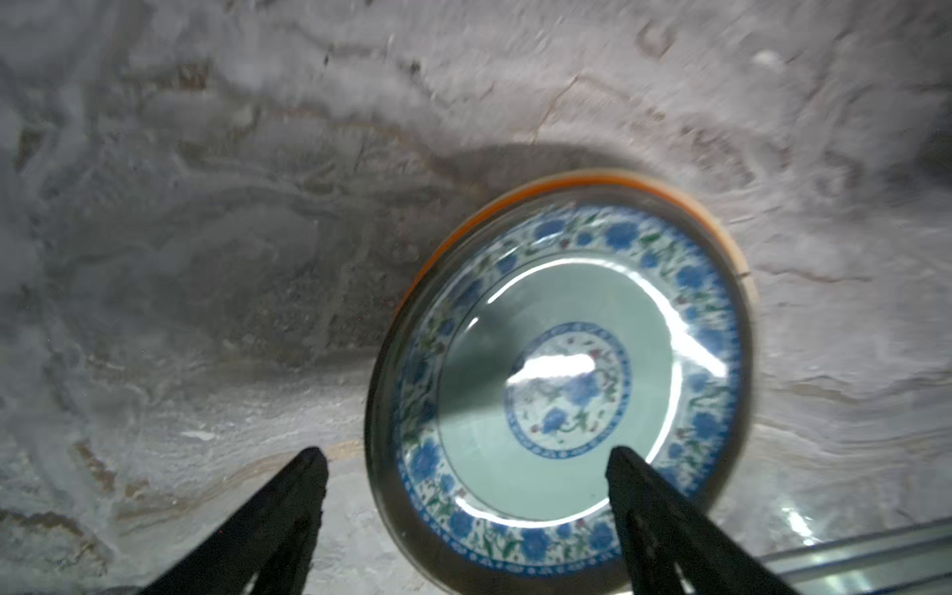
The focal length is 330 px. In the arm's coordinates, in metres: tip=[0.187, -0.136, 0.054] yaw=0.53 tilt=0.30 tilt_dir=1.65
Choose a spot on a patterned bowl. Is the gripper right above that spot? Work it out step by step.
Patterned bowl: at (570, 341)
Where the gripper would land: (450, 382)
Error right in the image ≈ 0.050 m
Error up in the image ≈ 0.017 m
Image right, in the arm's axes = (cos(yaw), sin(yaw)) = (cos(0.53), sin(0.53)) = (0.863, 0.506)
Image up, in the arm's axes = (-sin(yaw), cos(yaw)) = (-0.506, 0.863)
Move = error right * image right + error up * image up = 0.050 * (0.863, 0.506) + 0.017 * (-0.506, 0.863) = (0.035, 0.040) m
New position = tip + move = (0.187, -0.136) + (0.035, 0.040) = (0.222, -0.096) m
Length of the move = sqrt(0.035^2 + 0.040^2) = 0.053 m
Lined up (within 0.02 m)? 0.053 >= 0.02, so no
